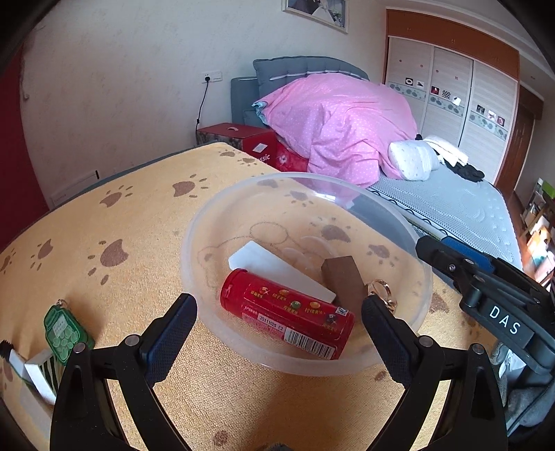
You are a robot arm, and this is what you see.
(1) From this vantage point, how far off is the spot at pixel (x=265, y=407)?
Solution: 106 mm
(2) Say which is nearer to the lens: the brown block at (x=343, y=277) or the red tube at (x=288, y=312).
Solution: The red tube
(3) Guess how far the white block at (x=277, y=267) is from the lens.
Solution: 175 mm
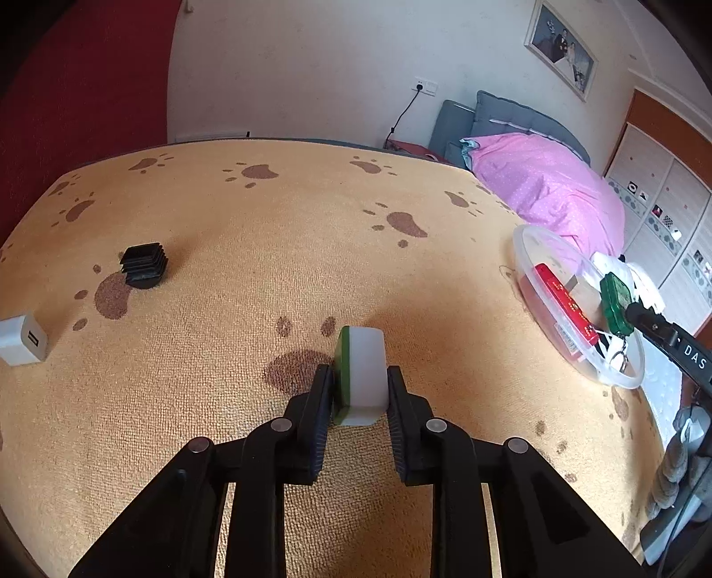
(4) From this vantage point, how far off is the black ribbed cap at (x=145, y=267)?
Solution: 126 mm
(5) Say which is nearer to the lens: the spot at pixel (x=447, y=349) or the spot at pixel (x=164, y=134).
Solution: The spot at pixel (x=447, y=349)
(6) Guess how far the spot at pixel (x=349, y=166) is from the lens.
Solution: 322 mm
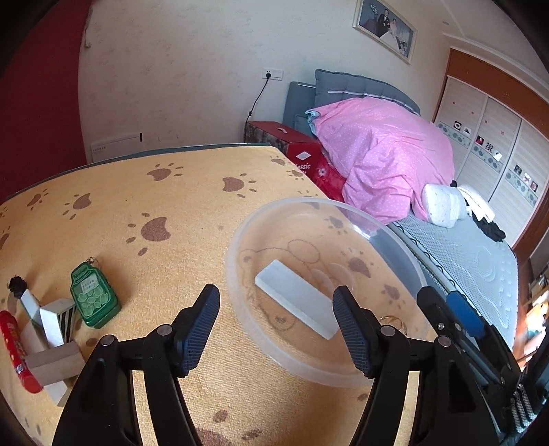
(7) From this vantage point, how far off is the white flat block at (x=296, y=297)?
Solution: 184 mm
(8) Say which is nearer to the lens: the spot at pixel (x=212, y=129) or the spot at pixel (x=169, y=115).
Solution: The spot at pixel (x=169, y=115)
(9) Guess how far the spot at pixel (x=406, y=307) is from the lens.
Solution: 212 mm
